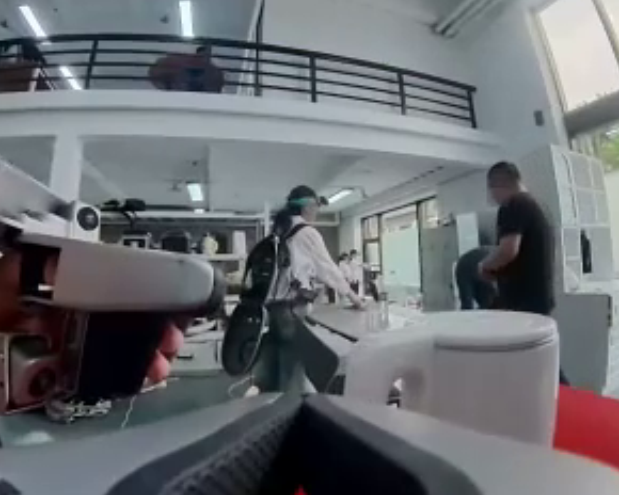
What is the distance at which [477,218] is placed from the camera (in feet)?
11.450

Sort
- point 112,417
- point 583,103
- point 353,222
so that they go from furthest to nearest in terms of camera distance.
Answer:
point 353,222 → point 583,103 → point 112,417

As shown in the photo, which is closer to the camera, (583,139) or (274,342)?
(274,342)

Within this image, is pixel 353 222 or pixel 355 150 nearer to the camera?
pixel 355 150

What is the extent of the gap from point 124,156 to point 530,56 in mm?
4808

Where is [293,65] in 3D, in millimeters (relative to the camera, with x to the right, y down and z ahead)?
(-167, -1928, 3089)

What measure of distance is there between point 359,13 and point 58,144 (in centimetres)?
362.3

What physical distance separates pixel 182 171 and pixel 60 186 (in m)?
1.735

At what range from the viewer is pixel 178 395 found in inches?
84.36

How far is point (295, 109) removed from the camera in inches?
113.53

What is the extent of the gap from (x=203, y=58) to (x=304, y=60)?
1.094 m

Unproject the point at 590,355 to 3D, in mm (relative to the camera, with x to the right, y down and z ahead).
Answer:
(1786, 714, 1636)

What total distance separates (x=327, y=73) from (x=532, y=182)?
7.741ft

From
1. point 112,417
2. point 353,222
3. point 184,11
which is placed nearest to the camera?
point 112,417

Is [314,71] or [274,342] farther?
[314,71]

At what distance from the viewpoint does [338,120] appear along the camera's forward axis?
298.8cm

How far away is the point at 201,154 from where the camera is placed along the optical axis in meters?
3.372

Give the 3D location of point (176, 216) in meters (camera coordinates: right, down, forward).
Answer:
(-1.275, -0.287, 2.923)

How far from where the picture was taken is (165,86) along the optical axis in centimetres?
299.0

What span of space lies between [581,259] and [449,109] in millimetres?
2445

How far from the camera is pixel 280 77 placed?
3103 millimetres

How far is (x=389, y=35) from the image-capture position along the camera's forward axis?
3.479 m

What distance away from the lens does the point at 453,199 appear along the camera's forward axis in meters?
4.140
